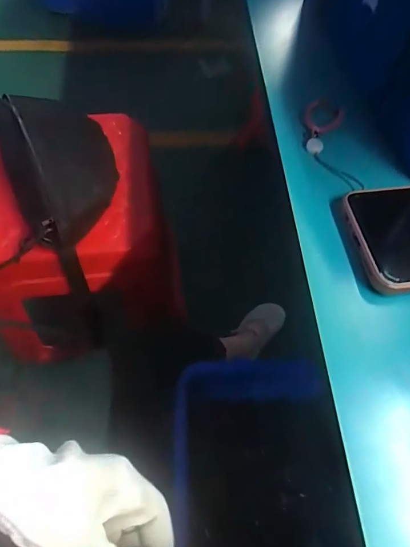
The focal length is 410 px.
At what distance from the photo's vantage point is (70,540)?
0.252 m

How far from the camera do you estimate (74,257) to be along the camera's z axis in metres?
0.547

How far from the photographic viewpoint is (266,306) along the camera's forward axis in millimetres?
1044

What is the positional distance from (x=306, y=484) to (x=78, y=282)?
1.635 ft

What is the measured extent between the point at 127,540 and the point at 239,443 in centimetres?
47.9

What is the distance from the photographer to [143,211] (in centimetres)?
62.6

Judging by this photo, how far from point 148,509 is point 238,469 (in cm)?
48.0

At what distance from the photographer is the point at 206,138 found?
1.442m

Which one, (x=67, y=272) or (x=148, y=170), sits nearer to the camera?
(x=67, y=272)

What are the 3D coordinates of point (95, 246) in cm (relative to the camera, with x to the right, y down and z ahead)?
(-15.2, -3.8, 56.6)

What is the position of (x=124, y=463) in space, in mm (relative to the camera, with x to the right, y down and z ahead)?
(-55, 132, 283)

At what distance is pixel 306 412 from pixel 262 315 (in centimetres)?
33.0

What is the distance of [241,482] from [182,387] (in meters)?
0.221

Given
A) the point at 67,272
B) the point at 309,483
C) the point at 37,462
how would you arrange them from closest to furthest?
the point at 37,462 → the point at 67,272 → the point at 309,483

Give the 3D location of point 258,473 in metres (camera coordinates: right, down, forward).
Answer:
(0.093, 0.345, 0.706)

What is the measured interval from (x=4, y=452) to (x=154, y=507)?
105 mm

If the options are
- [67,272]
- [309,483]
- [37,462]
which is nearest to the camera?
[37,462]

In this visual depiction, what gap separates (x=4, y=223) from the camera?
0.553 metres

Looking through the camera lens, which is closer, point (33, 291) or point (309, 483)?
point (33, 291)

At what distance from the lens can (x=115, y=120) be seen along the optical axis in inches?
27.90

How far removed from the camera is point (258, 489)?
2.271 feet

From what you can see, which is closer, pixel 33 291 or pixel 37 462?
pixel 37 462

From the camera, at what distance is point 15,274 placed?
1.839 feet
